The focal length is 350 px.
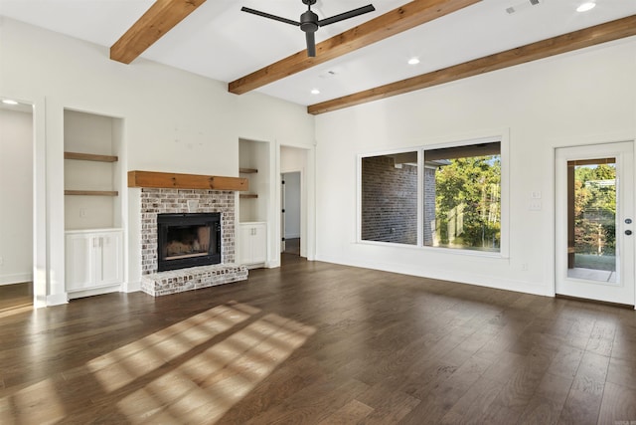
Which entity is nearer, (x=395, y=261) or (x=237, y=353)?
(x=237, y=353)

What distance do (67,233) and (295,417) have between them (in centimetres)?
409

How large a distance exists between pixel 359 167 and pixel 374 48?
8.76 feet

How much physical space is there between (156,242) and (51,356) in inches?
98.8

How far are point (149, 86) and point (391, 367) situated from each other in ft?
16.6

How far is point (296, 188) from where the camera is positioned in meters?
12.5

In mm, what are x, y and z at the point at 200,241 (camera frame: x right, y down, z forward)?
(-2000, 489, 5930)

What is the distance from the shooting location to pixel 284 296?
15.6ft

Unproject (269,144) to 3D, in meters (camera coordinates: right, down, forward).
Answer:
(-0.95, -1.34, 6.90)

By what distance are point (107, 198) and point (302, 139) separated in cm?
387

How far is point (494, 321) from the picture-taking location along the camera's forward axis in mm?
3742

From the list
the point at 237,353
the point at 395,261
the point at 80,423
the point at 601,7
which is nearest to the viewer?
the point at 80,423

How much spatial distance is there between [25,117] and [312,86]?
4652 millimetres

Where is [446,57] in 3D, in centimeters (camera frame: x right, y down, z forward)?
(183, -220, 496)

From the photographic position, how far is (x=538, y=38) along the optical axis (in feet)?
14.4

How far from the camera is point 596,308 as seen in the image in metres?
4.23

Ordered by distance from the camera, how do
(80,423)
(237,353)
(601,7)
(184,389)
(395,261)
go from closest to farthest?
(80,423)
(184,389)
(237,353)
(601,7)
(395,261)

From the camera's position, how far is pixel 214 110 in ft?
19.8

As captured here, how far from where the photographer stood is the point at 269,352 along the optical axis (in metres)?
2.96

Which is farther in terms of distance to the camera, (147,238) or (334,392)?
(147,238)

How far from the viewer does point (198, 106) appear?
581 centimetres

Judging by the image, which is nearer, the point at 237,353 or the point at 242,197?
the point at 237,353

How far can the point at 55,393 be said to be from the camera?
231 centimetres
